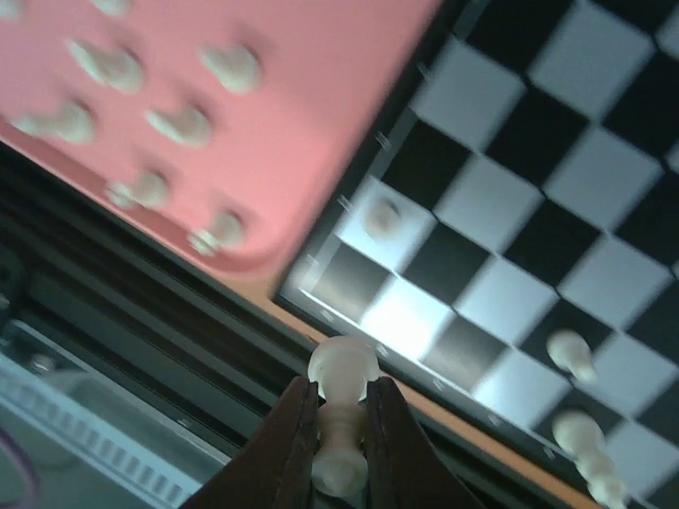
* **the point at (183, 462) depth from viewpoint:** 26.4 centimetres.
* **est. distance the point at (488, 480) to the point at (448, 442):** 3.0 centimetres.
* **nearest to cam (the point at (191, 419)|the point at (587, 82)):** The point at (587, 82).
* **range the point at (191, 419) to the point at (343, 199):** 17.1 centimetres.
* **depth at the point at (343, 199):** 18.7 centimetres.
